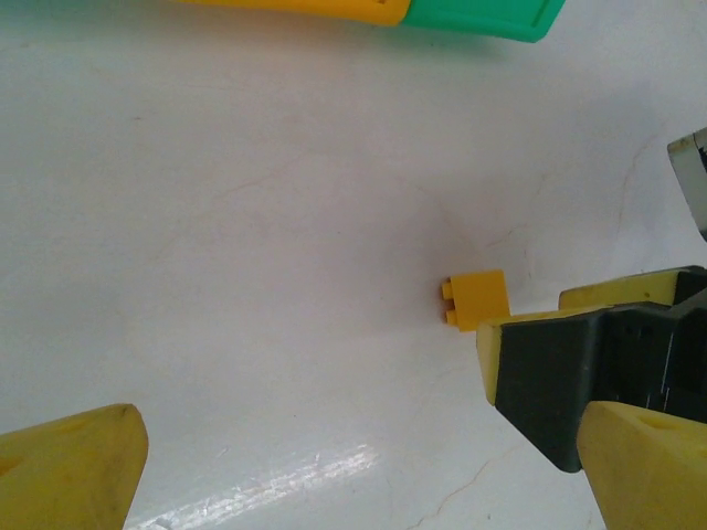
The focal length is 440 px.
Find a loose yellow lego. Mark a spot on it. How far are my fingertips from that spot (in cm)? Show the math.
Where the fingertips would meet: pixel (361, 425), depth ≈ 9.4 cm
Loose yellow lego: pixel (477, 300), depth ≈ 24.3 cm
Ahead = object depth - fingertip depth = 24.3 - 9.4 = 14.9 cm
Right of the fingertips ≈ 6.8 cm
Down from the fingertips ≈ -1.4 cm
Distance = √(ahead² + right² + down²) = √(14.9² + 6.8² + (-1.4)²) = 16.4 cm
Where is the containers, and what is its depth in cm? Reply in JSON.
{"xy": [475, 16], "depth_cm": 23.9}
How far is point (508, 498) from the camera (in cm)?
26.9
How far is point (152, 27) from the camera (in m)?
0.182
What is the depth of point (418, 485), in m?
0.233
